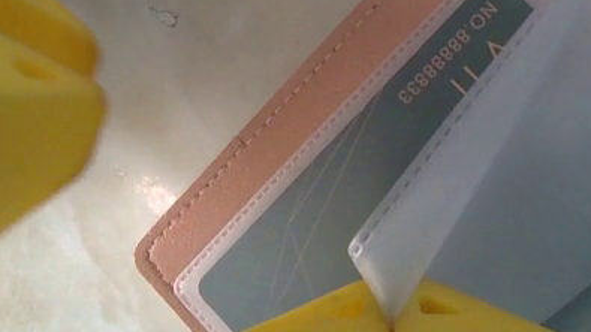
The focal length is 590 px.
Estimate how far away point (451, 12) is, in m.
0.117
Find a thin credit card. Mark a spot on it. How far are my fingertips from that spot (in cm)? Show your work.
Where the fingertips would meet: at (387, 309), depth ≈ 9.3 cm
Thin credit card: at (288, 259), depth ≈ 11.6 cm
Forward = object depth - fingertip depth = 11.6 - 9.3 = 2.3 cm
Right of the fingertips ≈ -1.9 cm
Down from the fingertips ≈ -0.1 cm
Distance = √(forward² + right² + down²) = √(2.3² + (-1.9)² + (-0.1)²) = 3.0 cm
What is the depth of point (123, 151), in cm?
13.2
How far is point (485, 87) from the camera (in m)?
0.113
